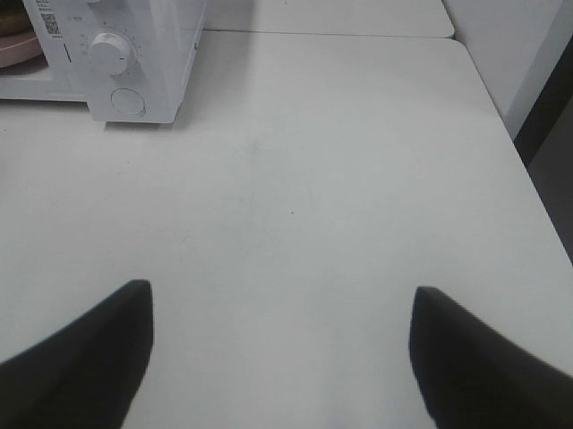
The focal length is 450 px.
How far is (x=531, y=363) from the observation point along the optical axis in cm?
8.4

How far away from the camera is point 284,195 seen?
17.94 inches

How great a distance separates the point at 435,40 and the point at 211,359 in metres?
0.55

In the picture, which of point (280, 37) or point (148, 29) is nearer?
point (148, 29)

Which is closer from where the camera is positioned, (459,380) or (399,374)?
(459,380)

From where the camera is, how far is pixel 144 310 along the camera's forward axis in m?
0.11

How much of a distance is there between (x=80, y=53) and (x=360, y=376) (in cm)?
38.7

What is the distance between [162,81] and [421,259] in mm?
310

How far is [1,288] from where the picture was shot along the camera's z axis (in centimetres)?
38.3

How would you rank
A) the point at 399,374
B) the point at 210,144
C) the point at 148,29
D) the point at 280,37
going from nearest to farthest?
1. the point at 399,374
2. the point at 148,29
3. the point at 210,144
4. the point at 280,37

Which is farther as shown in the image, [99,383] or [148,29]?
[148,29]

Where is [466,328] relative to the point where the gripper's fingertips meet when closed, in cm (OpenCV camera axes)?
(3.8, -0.3, -2.4)

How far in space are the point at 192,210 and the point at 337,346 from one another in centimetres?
19.1

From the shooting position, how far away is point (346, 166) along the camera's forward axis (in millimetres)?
486

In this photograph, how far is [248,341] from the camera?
1.164 feet

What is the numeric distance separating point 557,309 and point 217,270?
0.29 metres

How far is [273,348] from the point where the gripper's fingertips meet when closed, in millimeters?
247

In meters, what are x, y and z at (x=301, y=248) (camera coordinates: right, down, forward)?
(0.013, 0.047, 0.413)

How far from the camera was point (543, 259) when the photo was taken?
41.3 centimetres

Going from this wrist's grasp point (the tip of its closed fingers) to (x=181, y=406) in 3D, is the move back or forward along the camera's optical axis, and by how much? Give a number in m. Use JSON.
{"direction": "forward", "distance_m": 0.203}

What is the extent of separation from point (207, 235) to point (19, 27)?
1.168 feet

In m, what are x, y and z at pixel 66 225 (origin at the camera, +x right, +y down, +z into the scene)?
(-0.208, 0.026, 0.427)

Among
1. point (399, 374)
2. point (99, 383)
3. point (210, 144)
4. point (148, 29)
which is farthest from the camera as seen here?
point (210, 144)

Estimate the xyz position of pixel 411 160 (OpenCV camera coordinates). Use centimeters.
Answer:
(13.7, -4.2, 49.6)

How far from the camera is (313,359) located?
34.6 cm

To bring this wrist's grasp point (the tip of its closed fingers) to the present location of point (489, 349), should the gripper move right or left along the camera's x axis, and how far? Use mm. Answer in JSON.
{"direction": "right", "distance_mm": 39}

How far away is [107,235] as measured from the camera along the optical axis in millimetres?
419
